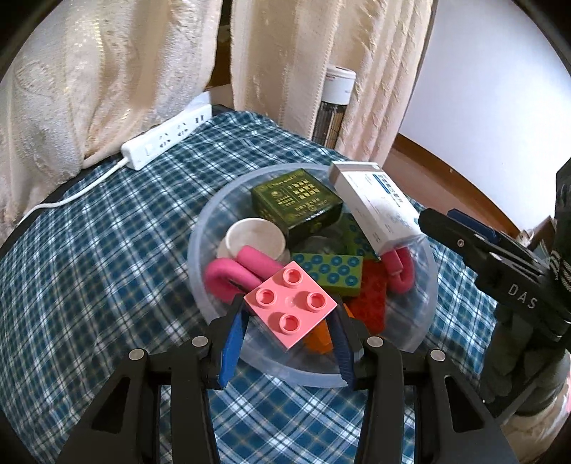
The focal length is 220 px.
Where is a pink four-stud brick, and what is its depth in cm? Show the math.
Position in the image: (290, 303)
Opposite edges: (269, 278), (313, 327)
Apparent size = sqrt((313 - 269)**2 + (327 - 278)**2) = 66 px
Physical size ~ 3.1 cm
Depth = focal length * physical size / apparent size = 220 * 3.1 / 66 = 10.3 cm
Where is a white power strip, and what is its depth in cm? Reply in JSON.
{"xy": [139, 150], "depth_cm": 24.7}
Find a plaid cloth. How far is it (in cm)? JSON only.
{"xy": [131, 243], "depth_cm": 19.0}
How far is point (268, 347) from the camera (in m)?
0.15
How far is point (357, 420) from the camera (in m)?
0.12
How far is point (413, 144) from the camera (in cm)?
191.0
